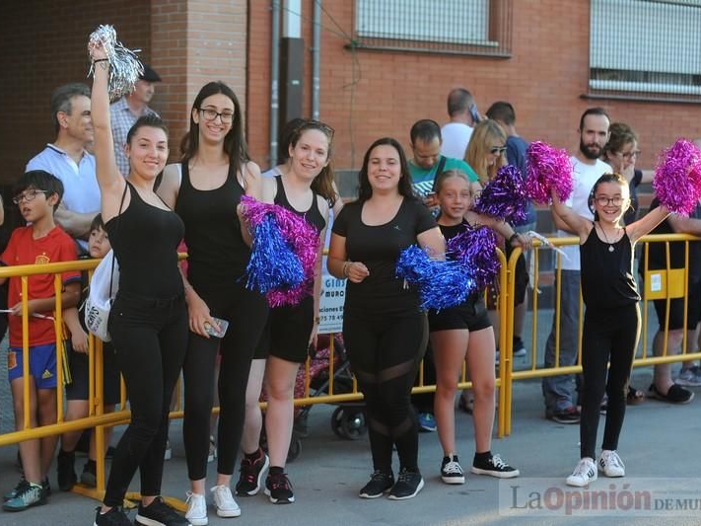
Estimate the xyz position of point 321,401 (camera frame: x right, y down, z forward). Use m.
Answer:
(-0.17, 0.81, 6.81)

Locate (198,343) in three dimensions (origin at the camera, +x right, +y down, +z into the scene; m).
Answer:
(-0.71, 0.38, 5.43)

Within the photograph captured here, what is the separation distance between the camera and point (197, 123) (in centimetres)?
558

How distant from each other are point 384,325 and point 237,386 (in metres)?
0.84

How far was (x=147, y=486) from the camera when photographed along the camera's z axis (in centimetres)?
539

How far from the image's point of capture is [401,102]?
460 inches

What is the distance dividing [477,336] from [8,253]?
2569 mm

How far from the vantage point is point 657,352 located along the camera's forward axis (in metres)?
8.48

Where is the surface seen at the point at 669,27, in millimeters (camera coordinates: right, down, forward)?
(3894, -2872, 14084)

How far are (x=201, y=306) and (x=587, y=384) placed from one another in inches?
92.1

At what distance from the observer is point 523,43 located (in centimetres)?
1258

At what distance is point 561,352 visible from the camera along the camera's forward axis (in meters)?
8.00

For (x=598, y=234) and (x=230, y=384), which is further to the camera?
(x=598, y=234)

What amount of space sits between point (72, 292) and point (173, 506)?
1.17m

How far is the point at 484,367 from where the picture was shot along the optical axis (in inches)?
256

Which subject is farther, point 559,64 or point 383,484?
point 559,64

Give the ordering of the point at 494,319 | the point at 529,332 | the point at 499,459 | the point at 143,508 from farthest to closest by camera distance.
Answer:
the point at 529,332 → the point at 494,319 → the point at 499,459 → the point at 143,508

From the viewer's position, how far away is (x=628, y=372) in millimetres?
6476

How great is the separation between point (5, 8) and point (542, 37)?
19.3ft

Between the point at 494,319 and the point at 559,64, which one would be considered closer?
the point at 494,319

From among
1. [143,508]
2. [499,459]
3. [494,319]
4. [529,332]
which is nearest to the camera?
[143,508]

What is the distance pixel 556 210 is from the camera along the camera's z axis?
668cm

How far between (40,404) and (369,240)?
1.86 meters
